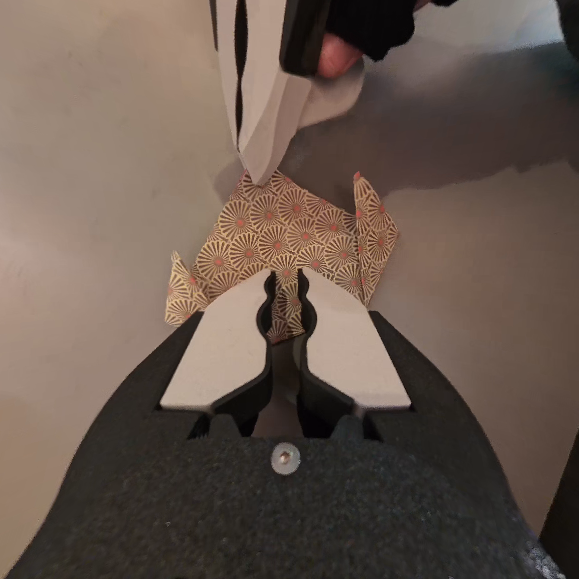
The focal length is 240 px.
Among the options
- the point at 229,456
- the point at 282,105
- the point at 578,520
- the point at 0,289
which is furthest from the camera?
the point at 0,289

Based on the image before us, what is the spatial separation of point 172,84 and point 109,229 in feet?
0.363

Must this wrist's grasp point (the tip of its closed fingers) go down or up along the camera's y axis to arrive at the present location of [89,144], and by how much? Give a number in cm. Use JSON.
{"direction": "up", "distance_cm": 8.9}

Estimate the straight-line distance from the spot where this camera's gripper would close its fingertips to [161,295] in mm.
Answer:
79

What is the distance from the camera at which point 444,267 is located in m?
0.143

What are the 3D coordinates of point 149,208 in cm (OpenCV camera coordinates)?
(-9.1, -5.2, 15.7)

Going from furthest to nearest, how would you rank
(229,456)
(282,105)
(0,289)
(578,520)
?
1. (0,289)
2. (578,520)
3. (282,105)
4. (229,456)

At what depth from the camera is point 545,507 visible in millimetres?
123

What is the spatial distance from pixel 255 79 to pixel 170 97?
4.44 inches

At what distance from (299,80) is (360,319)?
9.0cm

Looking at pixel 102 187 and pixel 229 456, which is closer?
pixel 229 456

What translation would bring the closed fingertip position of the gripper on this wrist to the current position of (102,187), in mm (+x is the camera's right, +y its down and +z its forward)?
(-123, -58, 18)

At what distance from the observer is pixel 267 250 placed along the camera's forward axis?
0.146 m

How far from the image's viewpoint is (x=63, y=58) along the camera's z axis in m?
0.177

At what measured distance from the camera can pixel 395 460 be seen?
0.159 ft

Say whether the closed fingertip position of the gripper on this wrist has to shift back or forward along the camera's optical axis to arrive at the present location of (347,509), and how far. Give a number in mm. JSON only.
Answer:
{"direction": "back", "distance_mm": 101}

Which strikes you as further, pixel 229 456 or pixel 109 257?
pixel 109 257

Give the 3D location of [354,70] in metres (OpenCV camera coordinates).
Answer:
(0.028, -0.096, 0.107)

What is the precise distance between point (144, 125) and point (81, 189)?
60 mm

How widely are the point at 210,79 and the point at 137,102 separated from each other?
0.053 metres

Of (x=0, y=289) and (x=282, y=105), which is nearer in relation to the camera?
(x=282, y=105)

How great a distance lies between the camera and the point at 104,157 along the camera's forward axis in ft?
0.538

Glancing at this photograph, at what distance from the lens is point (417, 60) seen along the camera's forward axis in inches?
6.38

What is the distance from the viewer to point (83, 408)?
0.464 ft

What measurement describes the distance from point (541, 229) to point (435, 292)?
0.073 m

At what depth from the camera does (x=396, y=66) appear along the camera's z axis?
0.162 m

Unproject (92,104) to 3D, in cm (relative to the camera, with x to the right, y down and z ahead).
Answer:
(-13.8, -12.9, 17.0)
